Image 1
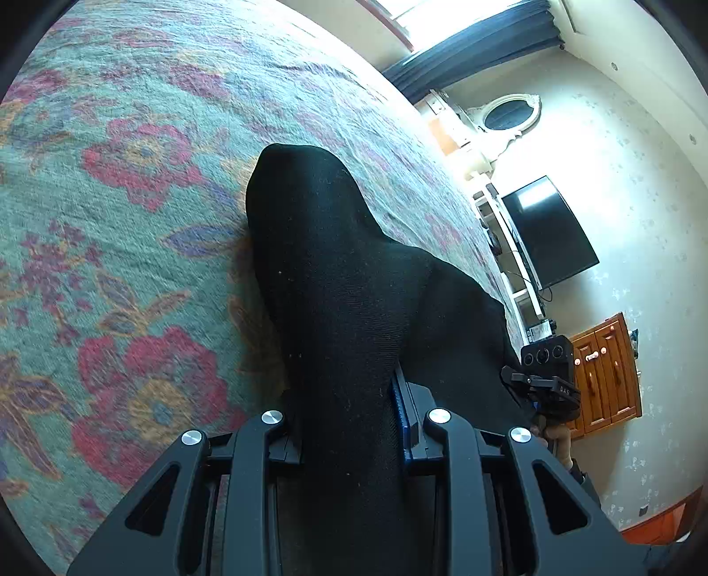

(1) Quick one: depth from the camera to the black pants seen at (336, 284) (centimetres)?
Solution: about 11.7 centimetres
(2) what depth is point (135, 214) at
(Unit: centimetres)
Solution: about 9.7 centimetres
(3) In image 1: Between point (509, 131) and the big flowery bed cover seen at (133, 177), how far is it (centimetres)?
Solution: about 316.4 centimetres
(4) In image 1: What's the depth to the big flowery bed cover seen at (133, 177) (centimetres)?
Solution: about 9.9 centimetres
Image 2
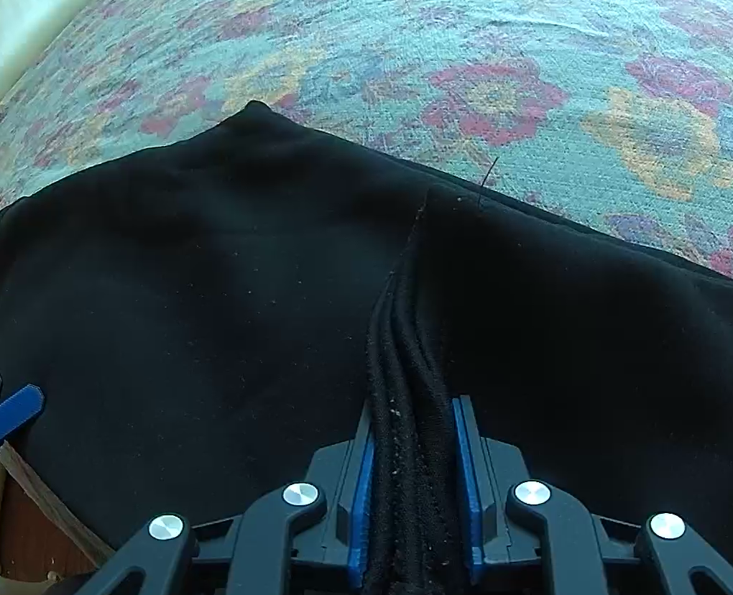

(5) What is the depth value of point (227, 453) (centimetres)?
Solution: about 16.7 centimetres
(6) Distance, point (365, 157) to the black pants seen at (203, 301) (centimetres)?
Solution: about 10.2 centimetres
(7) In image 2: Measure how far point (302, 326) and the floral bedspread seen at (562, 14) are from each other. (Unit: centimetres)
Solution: about 27.4 centimetres
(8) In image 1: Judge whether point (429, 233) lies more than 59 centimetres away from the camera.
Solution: no
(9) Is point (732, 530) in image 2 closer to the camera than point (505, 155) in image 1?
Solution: yes
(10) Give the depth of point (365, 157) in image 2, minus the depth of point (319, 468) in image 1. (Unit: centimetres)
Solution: 11.7 centimetres
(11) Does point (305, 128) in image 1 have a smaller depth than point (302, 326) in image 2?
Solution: no
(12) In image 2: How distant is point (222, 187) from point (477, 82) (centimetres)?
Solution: about 15.6 centimetres
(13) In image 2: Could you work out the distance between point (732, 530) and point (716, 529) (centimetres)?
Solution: about 0.7 centimetres
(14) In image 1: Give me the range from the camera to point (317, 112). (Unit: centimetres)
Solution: about 30.2 centimetres
